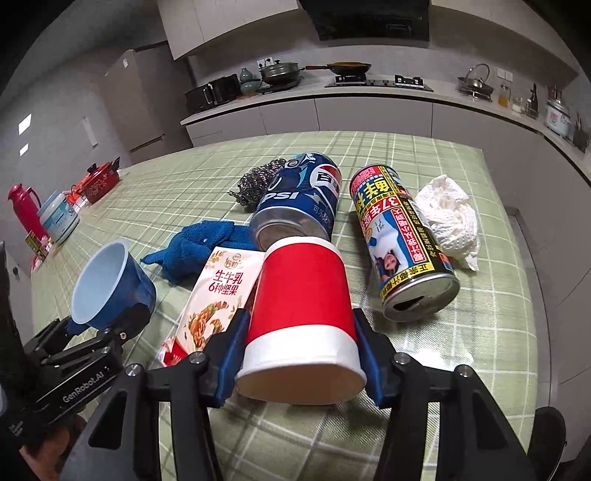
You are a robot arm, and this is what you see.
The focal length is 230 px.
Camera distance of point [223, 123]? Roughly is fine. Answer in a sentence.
The depth is 5 ft.
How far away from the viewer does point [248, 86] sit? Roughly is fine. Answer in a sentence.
Point [248, 86] sits about 5 ft away.
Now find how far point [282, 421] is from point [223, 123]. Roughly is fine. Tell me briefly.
Just about 7 ft.
